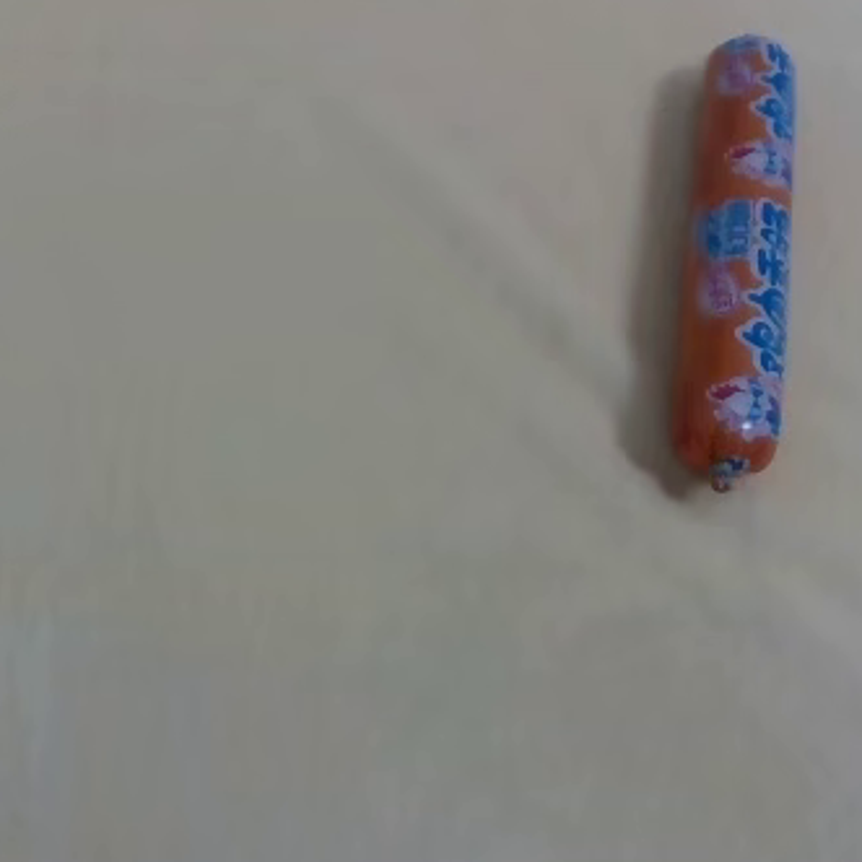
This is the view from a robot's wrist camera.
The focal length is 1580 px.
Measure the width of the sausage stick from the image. About 1.1 inches, judging by the image.
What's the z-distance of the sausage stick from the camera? Estimated at 17.2 inches.
